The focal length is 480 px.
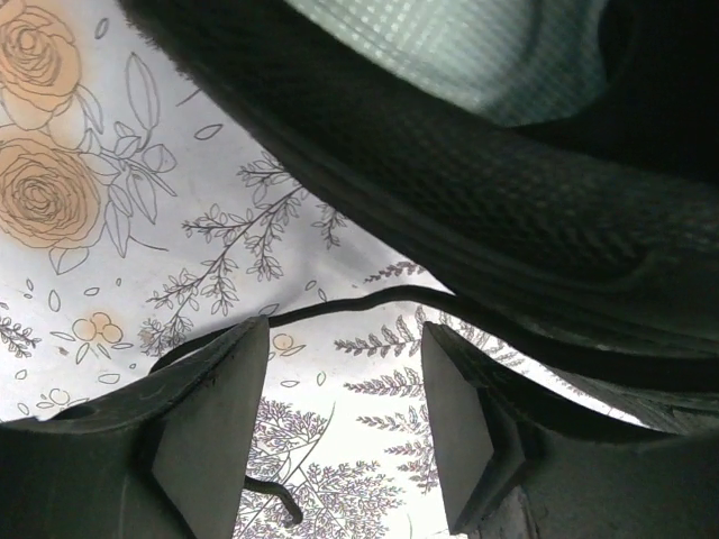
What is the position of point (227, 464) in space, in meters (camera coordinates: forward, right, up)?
(0.108, -0.030, -0.044)

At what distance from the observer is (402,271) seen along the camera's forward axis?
0.16 meters

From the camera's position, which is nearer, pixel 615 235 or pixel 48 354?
pixel 615 235

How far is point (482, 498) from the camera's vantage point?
0.282 feet

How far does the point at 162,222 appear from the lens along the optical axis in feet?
0.50

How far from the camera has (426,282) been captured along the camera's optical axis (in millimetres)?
164

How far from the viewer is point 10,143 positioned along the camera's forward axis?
0.14m

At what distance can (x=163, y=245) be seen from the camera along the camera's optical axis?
0.16 meters

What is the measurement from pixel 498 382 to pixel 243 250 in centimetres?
9.5

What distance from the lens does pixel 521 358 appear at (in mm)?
178

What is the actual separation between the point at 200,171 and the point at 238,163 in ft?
0.04

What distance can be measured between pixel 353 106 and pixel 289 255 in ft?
0.36

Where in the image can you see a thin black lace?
(318, 308)

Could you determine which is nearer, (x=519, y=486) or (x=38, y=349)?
(x=519, y=486)

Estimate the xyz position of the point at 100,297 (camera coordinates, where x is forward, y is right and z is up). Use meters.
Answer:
(0.165, -0.090, -0.010)

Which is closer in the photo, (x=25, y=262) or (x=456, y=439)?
(x=456, y=439)

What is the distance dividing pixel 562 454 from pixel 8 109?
16.4 cm

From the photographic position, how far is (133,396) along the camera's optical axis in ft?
0.28
